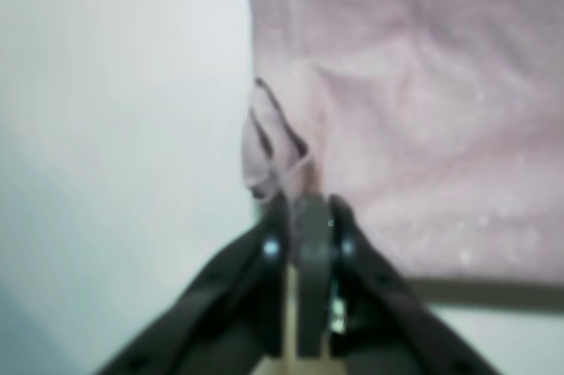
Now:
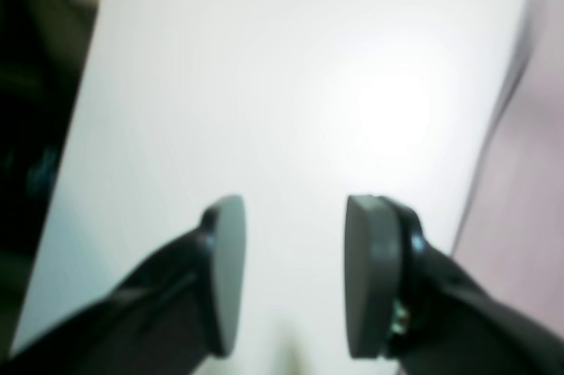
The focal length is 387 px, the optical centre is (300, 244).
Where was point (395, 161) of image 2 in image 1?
out of view
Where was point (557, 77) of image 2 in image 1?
out of view
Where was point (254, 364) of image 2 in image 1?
[72, 136]
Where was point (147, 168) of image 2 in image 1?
out of view
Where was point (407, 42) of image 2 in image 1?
out of view
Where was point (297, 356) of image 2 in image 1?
[126, 106]
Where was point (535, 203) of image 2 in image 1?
out of view
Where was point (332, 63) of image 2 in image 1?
out of view
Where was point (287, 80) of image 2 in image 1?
out of view
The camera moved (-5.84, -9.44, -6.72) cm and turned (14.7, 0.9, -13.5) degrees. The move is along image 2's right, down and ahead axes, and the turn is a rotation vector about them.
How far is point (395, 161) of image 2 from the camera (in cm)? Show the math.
Match in image 1: out of view, so can't triangulate
Depth ~ 23.2 cm
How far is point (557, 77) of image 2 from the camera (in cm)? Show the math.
Match in image 1: out of view, so can't triangulate
Depth ~ 22.6 cm
